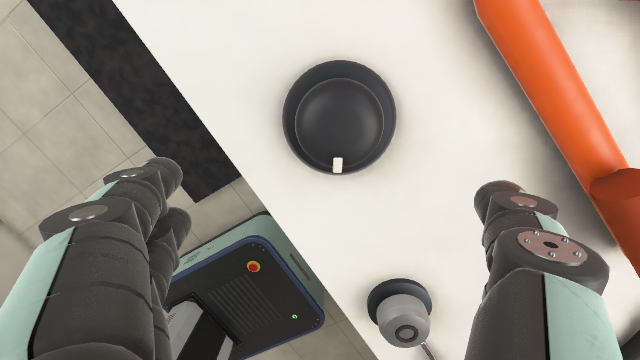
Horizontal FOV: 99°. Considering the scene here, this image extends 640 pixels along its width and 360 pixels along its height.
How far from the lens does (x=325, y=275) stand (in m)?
0.340

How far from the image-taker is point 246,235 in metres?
0.967

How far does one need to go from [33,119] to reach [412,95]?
58.75 inches

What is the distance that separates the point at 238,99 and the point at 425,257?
0.273m

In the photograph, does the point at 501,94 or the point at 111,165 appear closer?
the point at 501,94

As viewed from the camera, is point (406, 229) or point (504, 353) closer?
point (504, 353)

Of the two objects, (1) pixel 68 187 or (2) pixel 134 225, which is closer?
(2) pixel 134 225

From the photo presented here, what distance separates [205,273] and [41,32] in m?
1.039

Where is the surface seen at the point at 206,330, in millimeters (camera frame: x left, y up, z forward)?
(421, -558, 1013)

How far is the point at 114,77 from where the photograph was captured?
1.000 m

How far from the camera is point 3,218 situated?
1.267 metres

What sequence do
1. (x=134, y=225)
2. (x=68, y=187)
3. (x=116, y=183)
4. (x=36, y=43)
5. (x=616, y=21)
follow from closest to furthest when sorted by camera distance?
(x=134, y=225) < (x=116, y=183) < (x=616, y=21) < (x=36, y=43) < (x=68, y=187)

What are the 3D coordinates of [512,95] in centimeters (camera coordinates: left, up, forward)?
(-18.0, 7.9, 25.5)

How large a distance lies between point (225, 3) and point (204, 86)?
0.075m

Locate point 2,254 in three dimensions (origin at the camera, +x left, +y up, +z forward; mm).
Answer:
(1416, -332, 1219)

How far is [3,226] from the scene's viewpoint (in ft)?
4.157

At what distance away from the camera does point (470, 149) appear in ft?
0.904

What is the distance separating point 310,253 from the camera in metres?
0.330

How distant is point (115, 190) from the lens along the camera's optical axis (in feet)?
0.333

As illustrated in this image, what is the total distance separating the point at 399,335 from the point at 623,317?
0.292 metres

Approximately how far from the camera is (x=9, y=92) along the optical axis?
1.055 metres

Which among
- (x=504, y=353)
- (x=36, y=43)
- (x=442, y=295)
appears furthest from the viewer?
(x=36, y=43)

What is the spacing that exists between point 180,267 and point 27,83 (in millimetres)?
908
